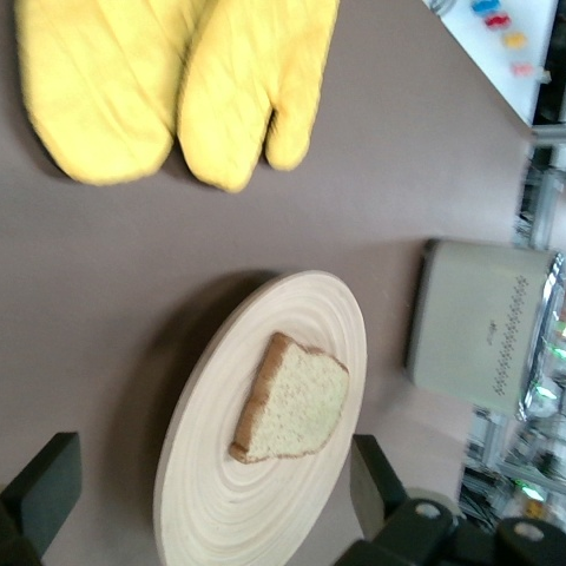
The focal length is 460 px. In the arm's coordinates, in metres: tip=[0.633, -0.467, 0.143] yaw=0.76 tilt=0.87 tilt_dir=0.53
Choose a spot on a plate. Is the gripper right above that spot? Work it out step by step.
Plate: pixel (225, 512)
Going straight down, the gripper lands at: (32, 359)
Gap right in the picture ~ 0.118 m
Gap up in the picture ~ -0.167 m
Picture right, in the arm's axes = (cos(yaw), sin(yaw)) = (cos(0.76), sin(0.76)) = (0.725, 0.689)
Picture up, in the arm's axes = (-sin(yaw), cos(yaw)) = (-0.689, 0.725)
Move = gap right * picture right + gap up * picture up = 0.118 * (0.725, 0.689) + (-0.167) * (-0.689, 0.725) = (0.201, -0.040) m
New position = tip + move = (0.633, -0.467) + (0.201, -0.040) = (0.834, -0.507) m
Distance to move = sqrt(0.201**2 + (-0.040)**2) = 0.205 m
Lined up (within 0.02 m)? 0.205 >= 0.02, so no
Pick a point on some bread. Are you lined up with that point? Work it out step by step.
Bread: pixel (291, 413)
Going straight down, the gripper lands at: (32, 359)
Gap right in the picture ~ 0.181 m
Gap up in the picture ~ -0.099 m
Picture right, in the arm's axes = (cos(yaw), sin(yaw)) = (cos(0.76), sin(0.76)) = (0.725, 0.689)
Picture up, in the arm's axes = (-sin(yaw), cos(yaw)) = (-0.689, 0.725)
Move = gap right * picture right + gap up * picture up = 0.181 * (0.725, 0.689) + (-0.099) * (-0.689, 0.725) = (0.199, 0.053) m
New position = tip + move = (0.633, -0.467) + (0.199, 0.053) = (0.832, -0.414) m
Distance to move = sqrt(0.199**2 + 0.053**2) = 0.206 m
Lined up (within 0.02 m)? 0.206 >= 0.02, so no
